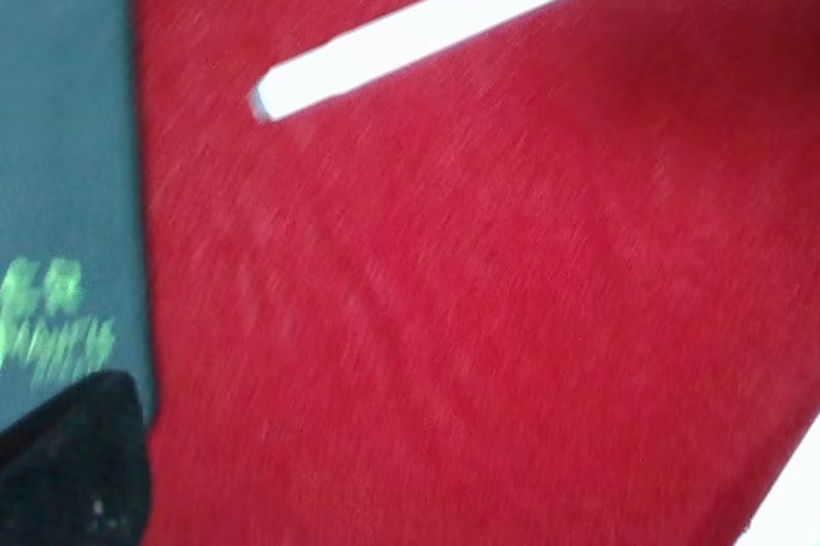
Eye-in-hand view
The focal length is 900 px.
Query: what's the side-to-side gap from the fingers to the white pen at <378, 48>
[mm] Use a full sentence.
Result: Lining my fingers up with the white pen at <378, 48> takes a sideways move of 39 mm left.
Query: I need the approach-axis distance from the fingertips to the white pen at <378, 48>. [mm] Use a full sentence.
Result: Along where the gripper points, the separation between its tips and the white pen at <378, 48> is 210 mm.
